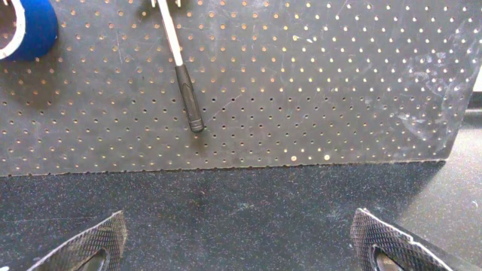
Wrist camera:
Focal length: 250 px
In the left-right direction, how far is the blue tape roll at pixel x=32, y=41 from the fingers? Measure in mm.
Left: 218 millimeters.
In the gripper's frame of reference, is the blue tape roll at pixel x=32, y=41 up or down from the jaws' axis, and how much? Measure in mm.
Up: 41 millimeters.
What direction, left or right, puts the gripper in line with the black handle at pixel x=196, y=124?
Left.
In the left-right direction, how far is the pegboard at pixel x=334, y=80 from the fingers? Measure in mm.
Right: 120 millimeters.
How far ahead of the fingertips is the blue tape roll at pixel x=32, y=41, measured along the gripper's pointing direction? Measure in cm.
19.3 centimeters.
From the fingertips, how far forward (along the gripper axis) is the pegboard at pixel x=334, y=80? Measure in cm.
25.2 centimeters.
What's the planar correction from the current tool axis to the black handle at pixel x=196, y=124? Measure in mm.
Left: 59 millimeters / down: 61 millimeters.
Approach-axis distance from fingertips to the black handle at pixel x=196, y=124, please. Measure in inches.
8.3 inches.
